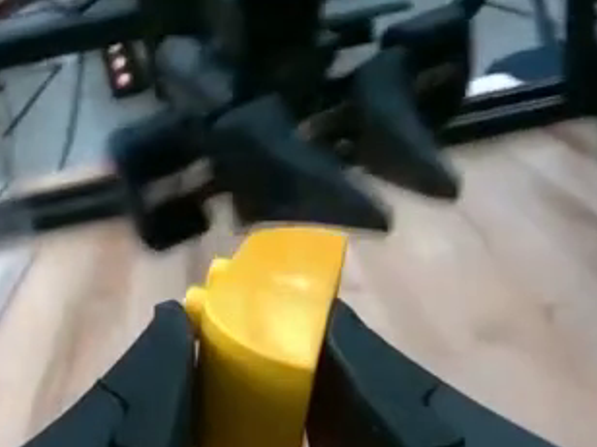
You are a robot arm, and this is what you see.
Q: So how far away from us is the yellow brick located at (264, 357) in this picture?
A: Roughly 88 mm.
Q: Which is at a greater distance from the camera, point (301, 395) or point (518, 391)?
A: That's point (518, 391).
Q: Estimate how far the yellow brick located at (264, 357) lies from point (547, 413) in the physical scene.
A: Looks like 288 mm.
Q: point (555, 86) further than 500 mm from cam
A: yes
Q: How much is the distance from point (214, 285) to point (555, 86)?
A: That's roughly 654 mm.
